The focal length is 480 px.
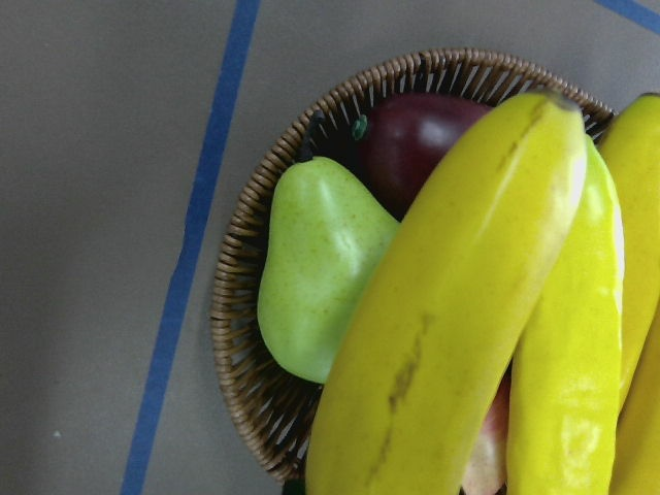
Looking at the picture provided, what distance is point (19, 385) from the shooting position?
21.7 cm

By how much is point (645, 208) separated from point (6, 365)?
277 mm

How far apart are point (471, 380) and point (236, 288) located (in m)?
0.11

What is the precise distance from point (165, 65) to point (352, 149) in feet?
0.30

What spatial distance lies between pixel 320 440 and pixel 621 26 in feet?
0.94

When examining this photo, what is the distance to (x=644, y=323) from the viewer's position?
7.07 inches

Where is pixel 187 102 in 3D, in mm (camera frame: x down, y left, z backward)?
(-65, 65, -217)

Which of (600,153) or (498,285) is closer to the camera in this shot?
(498,285)

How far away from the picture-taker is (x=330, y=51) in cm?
23.1

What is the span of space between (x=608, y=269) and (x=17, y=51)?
0.24 m

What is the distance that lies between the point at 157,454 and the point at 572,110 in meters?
0.24

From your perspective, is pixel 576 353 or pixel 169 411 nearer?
pixel 576 353

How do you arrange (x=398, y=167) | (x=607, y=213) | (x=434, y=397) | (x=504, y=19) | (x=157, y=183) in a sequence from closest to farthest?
(x=434, y=397) → (x=607, y=213) → (x=398, y=167) → (x=157, y=183) → (x=504, y=19)

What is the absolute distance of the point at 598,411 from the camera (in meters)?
0.16

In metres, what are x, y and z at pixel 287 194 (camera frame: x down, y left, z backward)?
(-0.020, 0.016, -0.180)

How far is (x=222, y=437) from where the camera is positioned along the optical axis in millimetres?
247

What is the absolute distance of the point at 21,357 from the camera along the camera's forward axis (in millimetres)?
215

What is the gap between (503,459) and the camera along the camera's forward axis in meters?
0.17

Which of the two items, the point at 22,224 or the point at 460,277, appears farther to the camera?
the point at 22,224

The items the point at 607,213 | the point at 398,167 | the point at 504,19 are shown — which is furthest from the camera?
the point at 504,19

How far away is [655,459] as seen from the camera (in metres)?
0.17

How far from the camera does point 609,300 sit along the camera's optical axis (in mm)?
154

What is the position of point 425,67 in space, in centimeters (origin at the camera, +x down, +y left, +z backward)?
(-7.6, -4.1, -20.3)
